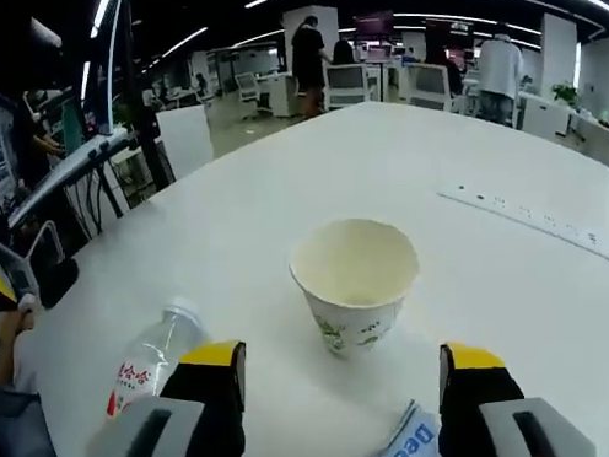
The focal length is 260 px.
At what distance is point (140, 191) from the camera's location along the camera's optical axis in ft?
8.311

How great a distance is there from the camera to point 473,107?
2131mm

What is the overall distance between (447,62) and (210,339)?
290.3 centimetres

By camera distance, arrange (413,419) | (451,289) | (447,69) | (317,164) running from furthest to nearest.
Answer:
1. (447,69)
2. (317,164)
3. (451,289)
4. (413,419)

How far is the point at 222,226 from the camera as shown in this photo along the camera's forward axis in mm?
326

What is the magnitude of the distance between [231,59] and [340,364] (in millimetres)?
5980

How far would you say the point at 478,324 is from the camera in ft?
0.536

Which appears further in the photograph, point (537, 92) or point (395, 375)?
point (537, 92)

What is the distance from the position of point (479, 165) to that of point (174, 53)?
5975 mm

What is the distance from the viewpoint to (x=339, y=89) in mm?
2439

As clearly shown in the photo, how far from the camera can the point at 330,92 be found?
98.37 inches

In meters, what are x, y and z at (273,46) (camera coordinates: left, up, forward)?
(0.829, 4.002, 4.658)

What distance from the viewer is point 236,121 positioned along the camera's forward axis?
14.295ft

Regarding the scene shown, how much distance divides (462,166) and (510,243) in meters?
0.211

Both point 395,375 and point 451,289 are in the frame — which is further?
point 451,289

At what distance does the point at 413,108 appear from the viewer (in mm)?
780

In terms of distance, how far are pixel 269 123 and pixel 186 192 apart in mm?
3766

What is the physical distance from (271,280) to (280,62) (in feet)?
19.595

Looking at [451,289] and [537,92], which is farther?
[537,92]

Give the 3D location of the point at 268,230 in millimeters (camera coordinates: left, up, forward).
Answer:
(43, -2, 307)

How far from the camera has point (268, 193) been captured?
379mm

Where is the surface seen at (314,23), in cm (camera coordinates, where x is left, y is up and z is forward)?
(-3.1, 264.5, 258.2)

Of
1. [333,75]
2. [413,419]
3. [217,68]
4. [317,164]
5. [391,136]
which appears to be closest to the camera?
[413,419]
